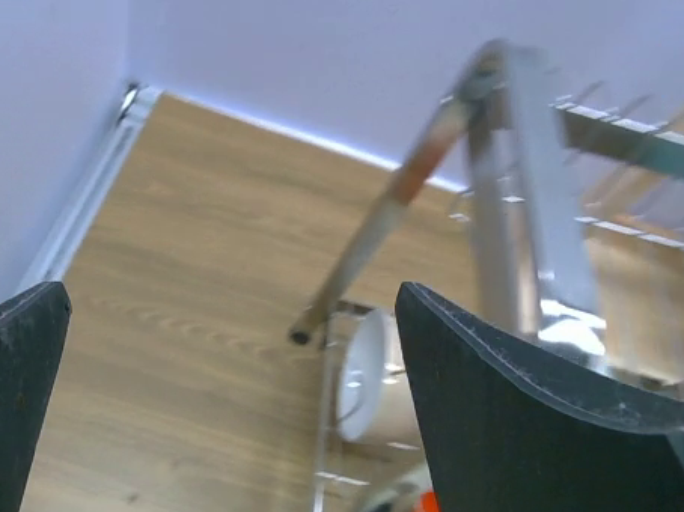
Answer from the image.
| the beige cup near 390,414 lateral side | Right. |
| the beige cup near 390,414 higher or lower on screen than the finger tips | Lower. |
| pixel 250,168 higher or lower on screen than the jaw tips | Higher. |
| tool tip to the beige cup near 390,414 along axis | 10 cm. |
